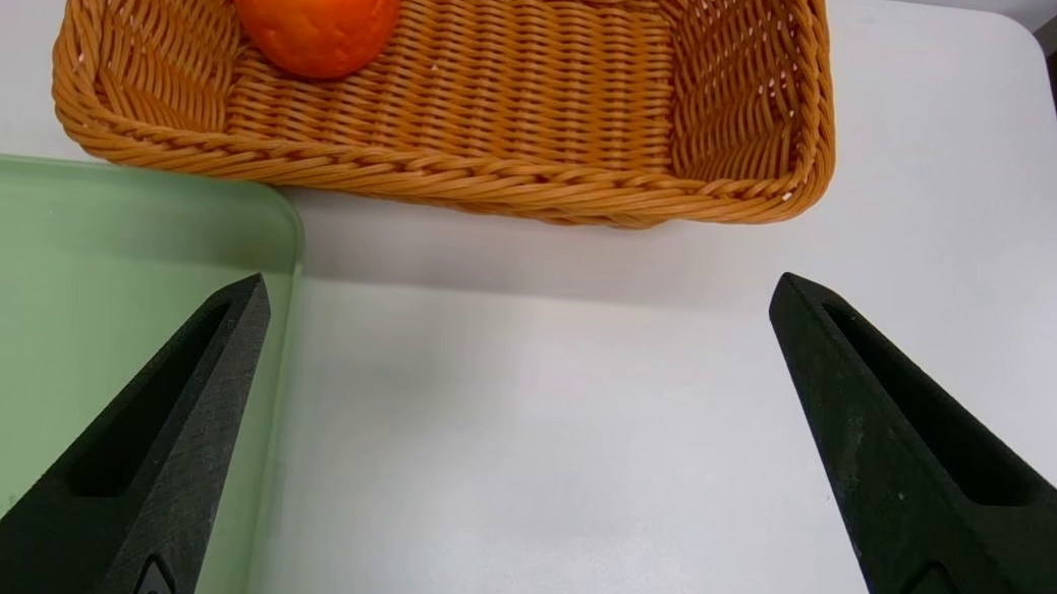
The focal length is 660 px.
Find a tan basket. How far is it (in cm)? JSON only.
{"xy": [593, 89], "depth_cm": 34.1}
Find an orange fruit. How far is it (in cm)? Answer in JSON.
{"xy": [317, 0], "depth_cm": 27.0}
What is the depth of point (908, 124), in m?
0.375
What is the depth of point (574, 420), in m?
0.310
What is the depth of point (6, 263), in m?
0.305
